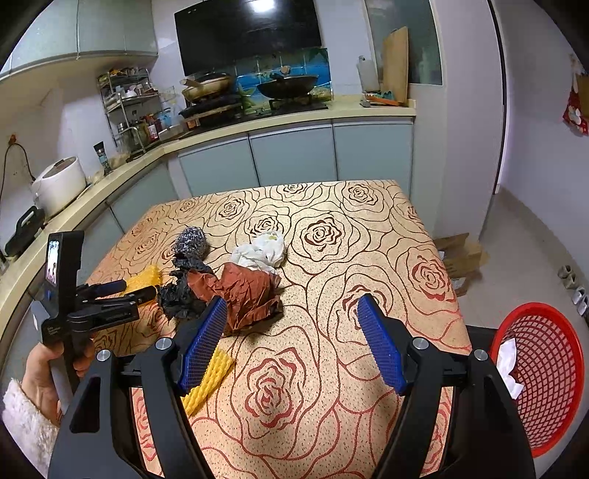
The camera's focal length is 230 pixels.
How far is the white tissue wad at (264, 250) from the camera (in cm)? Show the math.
Real size ≈ 5.6 cm
Endpoints: (239, 245), (283, 254)
Apparent size = sqrt((283 - 239)^2 + (254 - 245)^2) = 45 px
Depth = focal length * real size / apparent size = 230 * 5.6 / 45 = 28.6 cm
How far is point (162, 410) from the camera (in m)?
0.044
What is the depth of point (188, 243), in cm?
30.7
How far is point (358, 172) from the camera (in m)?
0.974
